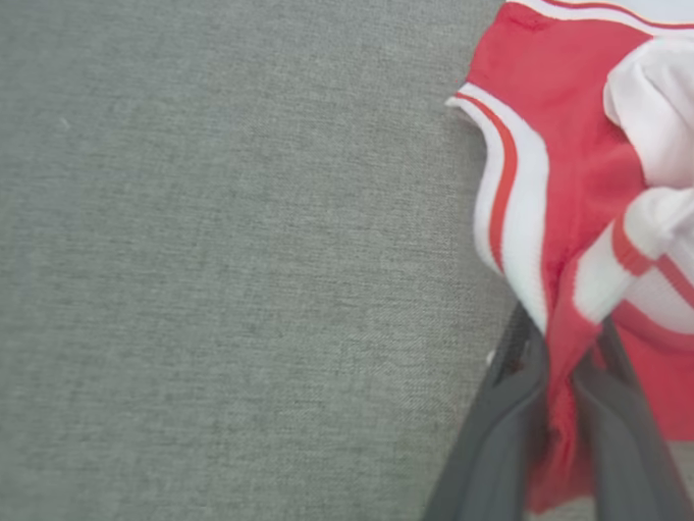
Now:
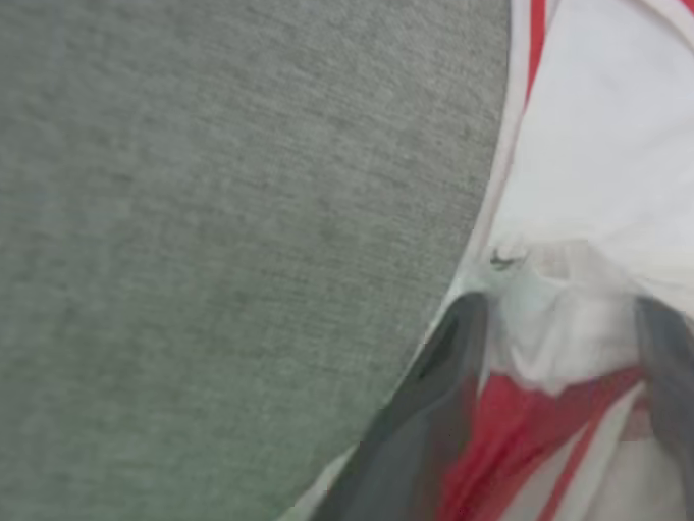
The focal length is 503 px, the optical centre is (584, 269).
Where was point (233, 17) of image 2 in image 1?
[289, 407]
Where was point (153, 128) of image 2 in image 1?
[258, 490]
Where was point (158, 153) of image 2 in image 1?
[263, 503]
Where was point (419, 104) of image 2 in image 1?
[403, 419]
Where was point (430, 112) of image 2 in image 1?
[410, 422]
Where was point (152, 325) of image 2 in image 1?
out of view
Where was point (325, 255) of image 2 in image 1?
out of view
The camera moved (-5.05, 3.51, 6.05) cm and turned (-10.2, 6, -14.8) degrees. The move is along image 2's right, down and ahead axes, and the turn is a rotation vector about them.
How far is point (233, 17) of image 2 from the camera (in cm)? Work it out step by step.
In image 1: (289, 407)
Lens distortion: too large to triangulate
Depth: about 9.0 cm
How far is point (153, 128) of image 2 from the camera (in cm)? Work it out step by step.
In image 1: (258, 490)
Lens distortion: too large to triangulate
Depth: about 8.2 cm
